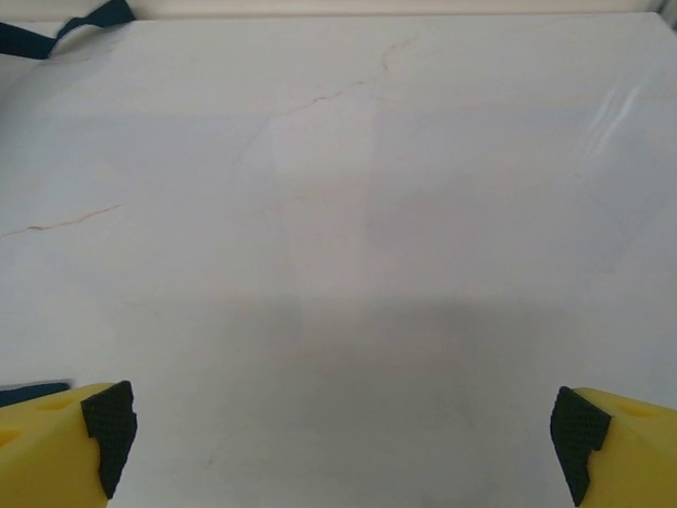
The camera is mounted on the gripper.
Between the spot at pixel (527, 367) and the spot at pixel (224, 173), the more distant from the lens is the spot at pixel (224, 173).
Between the spot at pixel (26, 137) and the spot at pixel (623, 409), the more distant from the lens is the spot at pixel (26, 137).
Between the spot at pixel (227, 42) and the spot at pixel (240, 409), the more distant from the lens is the spot at pixel (227, 42).
The Euclidean distance from the spot at pixel (527, 367) to the spot at pixel (365, 136) measures 17 centimetres.
